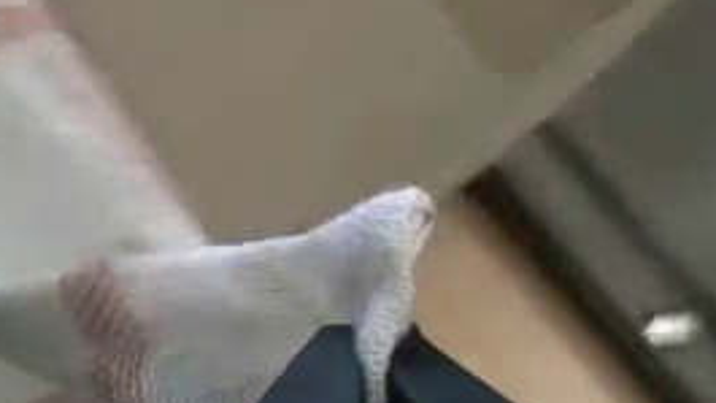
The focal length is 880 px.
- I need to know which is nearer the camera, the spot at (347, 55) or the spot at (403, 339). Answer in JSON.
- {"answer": "spot at (403, 339)"}
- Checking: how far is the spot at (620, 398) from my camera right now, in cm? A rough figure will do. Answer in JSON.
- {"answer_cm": 52}
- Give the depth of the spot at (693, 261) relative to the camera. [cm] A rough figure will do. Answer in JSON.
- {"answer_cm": 180}
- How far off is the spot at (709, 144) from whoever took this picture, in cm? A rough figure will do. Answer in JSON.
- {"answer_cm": 197}
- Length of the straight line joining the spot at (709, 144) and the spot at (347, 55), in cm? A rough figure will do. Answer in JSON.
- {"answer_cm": 165}
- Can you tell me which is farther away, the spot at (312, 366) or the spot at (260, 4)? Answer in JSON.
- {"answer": "spot at (260, 4)"}
